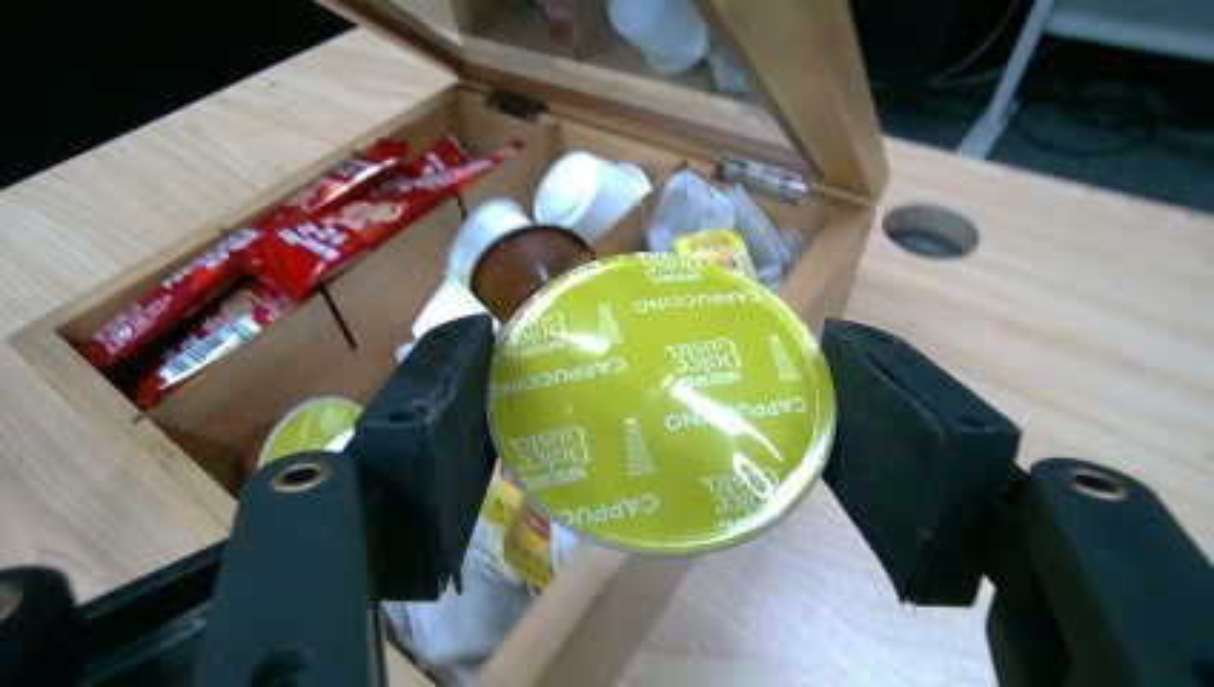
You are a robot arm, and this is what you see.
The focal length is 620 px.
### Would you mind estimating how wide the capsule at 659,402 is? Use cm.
The span of the capsule at 659,402 from edge to edge is 4.7 cm.

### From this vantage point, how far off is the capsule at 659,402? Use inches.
The capsule at 659,402 appears at a camera distance of 3.5 in.

